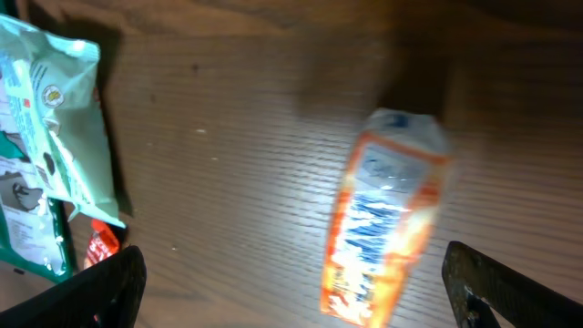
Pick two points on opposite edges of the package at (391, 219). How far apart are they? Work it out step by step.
True span ≈ 2.9 cm
Edge pixels: (336, 205), (431, 230)
Span in pixels = √((431 - 336)² + (230 - 205)²) = 98 px
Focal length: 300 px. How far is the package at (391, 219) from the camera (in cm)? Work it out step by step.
Distance = focal length × true span / span in pixels = 300 × 2.9 / 98 = 8.9 cm
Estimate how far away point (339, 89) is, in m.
0.14
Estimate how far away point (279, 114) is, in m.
0.15
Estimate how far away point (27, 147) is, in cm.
20.6
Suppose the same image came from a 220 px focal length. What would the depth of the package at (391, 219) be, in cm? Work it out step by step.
Distance = focal length × true span / span in pixels = 220 × 2.9 / 98 = 6.5 cm
